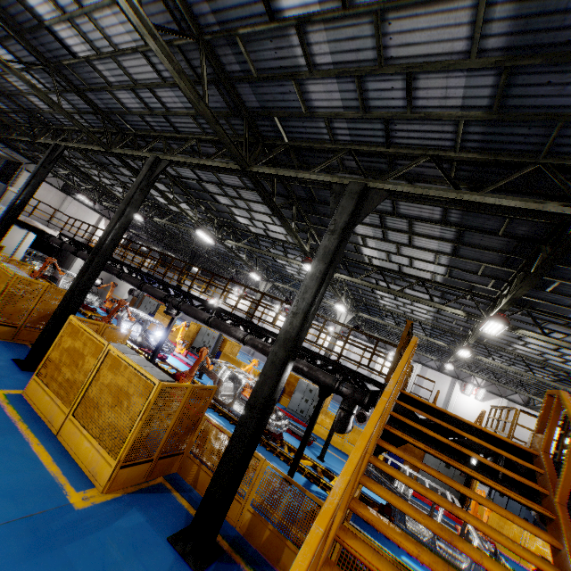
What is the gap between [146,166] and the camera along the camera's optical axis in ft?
33.2

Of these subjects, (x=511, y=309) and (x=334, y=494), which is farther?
(x=511, y=309)

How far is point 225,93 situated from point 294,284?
2031 centimetres

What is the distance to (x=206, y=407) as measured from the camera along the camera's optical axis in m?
7.43

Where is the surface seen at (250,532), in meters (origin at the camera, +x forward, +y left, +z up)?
(6.09, 0.75, -5.26)

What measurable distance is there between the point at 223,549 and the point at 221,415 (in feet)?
23.3

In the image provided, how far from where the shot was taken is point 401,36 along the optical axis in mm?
4527

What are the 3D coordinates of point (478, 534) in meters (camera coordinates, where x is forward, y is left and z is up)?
(9.18, -6.21, -8.02)

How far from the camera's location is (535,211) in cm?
504

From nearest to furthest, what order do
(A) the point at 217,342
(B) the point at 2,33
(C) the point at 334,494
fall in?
(C) the point at 334,494
(B) the point at 2,33
(A) the point at 217,342

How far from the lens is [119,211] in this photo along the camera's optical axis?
32.2 ft

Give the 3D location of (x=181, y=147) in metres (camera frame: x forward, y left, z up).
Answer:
(10.05, 3.66, 4.85)

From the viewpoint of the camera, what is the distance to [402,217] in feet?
29.6

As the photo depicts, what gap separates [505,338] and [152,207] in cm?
2498

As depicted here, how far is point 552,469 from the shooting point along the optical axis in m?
3.89

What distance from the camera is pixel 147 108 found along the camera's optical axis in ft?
31.6

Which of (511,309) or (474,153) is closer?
(474,153)

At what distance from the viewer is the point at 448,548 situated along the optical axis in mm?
9234

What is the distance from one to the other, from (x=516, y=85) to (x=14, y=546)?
393 inches

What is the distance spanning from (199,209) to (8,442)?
48.3 ft

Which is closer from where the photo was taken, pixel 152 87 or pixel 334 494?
pixel 334 494

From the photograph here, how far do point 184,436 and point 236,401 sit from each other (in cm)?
717

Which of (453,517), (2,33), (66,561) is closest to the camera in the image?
(66,561)
